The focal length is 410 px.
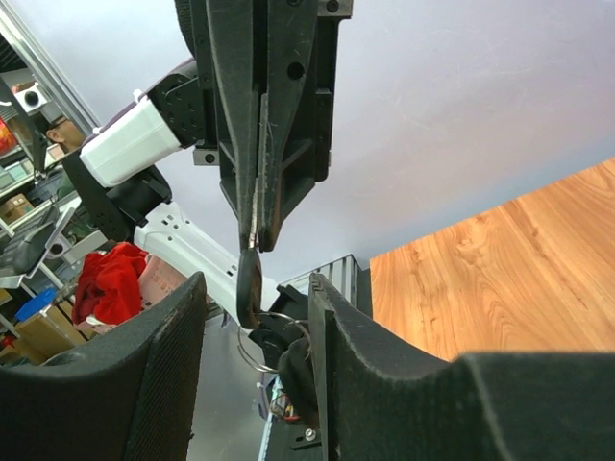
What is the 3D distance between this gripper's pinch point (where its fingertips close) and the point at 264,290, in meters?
0.380

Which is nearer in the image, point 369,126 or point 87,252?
point 369,126

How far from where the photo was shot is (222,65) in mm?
184

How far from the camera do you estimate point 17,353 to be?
12.588ft

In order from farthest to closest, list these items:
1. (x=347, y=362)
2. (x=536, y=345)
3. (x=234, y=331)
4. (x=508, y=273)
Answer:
1. (x=234, y=331)
2. (x=508, y=273)
3. (x=536, y=345)
4. (x=347, y=362)

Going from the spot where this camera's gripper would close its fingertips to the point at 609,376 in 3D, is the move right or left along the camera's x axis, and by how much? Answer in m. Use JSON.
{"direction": "right", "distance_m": 0.042}

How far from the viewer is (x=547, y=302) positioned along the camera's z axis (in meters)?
0.510

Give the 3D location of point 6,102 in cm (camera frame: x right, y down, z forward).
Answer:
(-52.4, -22.3, 67.3)

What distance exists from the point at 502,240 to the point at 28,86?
2.830 ft

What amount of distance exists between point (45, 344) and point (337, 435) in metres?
4.543

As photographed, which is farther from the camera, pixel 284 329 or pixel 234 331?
pixel 234 331

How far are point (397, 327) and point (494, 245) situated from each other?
19.7cm

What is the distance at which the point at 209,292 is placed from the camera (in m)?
0.502

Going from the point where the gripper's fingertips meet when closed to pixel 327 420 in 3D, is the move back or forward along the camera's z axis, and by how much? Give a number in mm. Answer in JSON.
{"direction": "back", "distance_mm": 50}

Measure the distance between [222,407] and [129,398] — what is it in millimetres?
653

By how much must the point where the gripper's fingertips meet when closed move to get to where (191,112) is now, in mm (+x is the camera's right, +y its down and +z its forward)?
(-77, -114, 181)

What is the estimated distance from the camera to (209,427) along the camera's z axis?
2.070 feet

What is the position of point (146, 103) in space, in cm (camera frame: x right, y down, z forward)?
(-14.1, -11.2, 35.1)

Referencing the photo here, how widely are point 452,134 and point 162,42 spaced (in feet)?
1.664

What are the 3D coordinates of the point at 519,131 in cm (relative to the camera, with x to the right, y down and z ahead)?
(34.4, -16.2, 69.7)

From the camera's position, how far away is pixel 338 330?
0.306 feet

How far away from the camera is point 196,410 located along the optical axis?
684mm

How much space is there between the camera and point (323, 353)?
10.4cm

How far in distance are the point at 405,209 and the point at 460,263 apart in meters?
0.170

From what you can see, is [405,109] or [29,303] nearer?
[405,109]

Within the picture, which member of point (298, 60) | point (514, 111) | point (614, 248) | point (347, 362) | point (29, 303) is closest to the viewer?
point (347, 362)

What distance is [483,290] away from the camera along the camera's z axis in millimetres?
577
